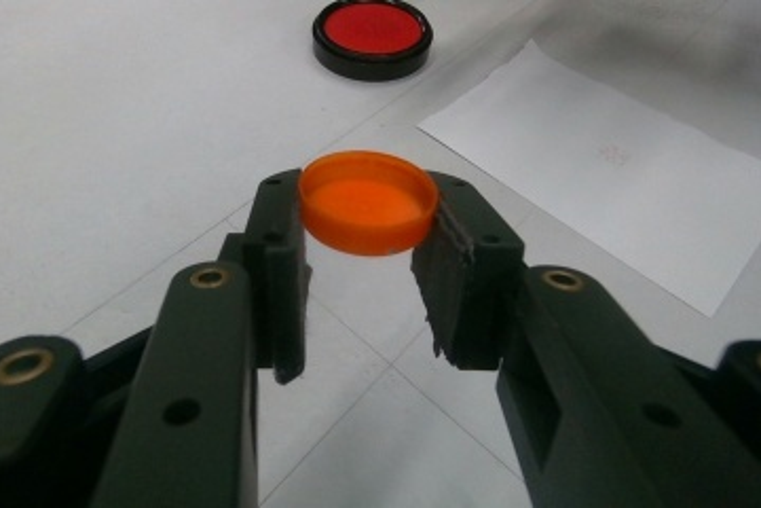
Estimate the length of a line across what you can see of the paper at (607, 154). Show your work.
Real size: about 14.7 cm
Opposite edges: (489, 77), (753, 249)
Apparent size = sqrt((753 - 489)^2 + (249 - 77)^2) = 315 px
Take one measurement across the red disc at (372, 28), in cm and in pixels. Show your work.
Real size: about 5.6 cm
Opposite edges: (324, 28), (421, 28)
Apparent size = 421 - 324 = 97 px
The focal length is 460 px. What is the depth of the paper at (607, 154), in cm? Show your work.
Distance = focal length * real size / apparent size = 460 * 14.7 / 315 = 21.5 cm
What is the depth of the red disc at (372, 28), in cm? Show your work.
Distance = focal length * real size / apparent size = 460 * 5.6 / 97 = 26.6 cm
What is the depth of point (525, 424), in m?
0.076
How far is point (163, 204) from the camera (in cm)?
20.0
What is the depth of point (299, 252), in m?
0.086
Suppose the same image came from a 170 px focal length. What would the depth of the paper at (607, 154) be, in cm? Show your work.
Distance = focal length * real size / apparent size = 170 * 14.7 / 315 = 7.9 cm
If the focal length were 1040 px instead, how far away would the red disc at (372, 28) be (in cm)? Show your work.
Distance = focal length * real size / apparent size = 1040 * 5.6 / 97 = 60.0 cm
